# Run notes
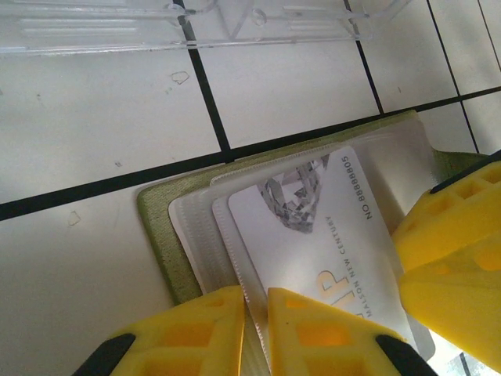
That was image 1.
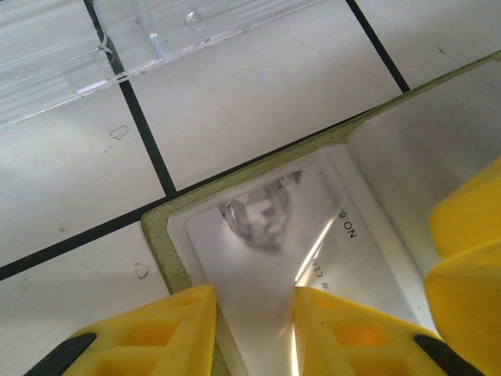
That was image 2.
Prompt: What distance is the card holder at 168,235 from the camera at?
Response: 10.2 centimetres

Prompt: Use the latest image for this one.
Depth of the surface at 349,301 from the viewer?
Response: 8.0 centimetres

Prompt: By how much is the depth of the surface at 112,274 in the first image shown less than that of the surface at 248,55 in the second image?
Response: 3.6 centimetres

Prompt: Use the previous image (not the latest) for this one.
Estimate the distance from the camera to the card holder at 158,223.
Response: 9.3 centimetres

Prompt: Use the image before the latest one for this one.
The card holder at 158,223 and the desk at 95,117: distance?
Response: 3.5 centimetres

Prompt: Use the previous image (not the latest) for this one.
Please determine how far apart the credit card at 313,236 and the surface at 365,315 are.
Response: 3.5 centimetres

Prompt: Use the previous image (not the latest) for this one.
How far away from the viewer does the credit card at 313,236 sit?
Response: 10.5 centimetres

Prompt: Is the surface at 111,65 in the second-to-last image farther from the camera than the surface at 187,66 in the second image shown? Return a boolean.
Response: false

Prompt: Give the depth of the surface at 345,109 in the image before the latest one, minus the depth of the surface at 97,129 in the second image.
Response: 4.0 centimetres

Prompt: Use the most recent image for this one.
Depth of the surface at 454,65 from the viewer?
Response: 12.7 centimetres

